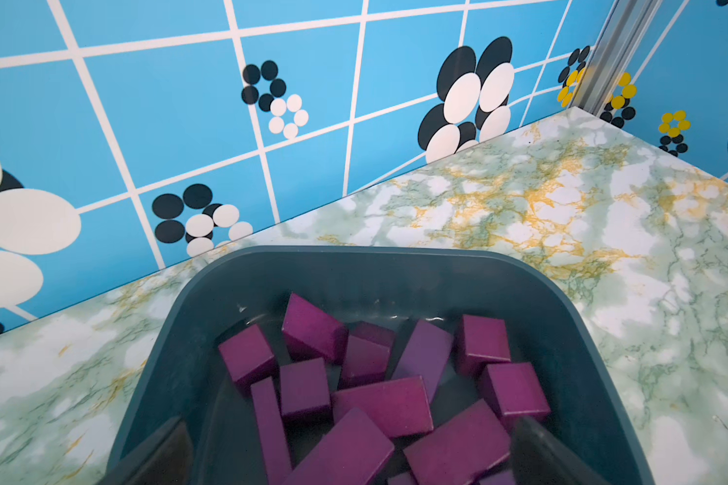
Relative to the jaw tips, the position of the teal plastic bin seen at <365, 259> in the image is higher.
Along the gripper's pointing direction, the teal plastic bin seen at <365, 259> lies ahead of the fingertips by 13.8 centimeters.
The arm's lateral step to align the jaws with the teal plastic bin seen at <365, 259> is 1.6 centimeters right.
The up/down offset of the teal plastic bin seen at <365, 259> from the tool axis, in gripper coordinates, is 2.2 centimeters down.
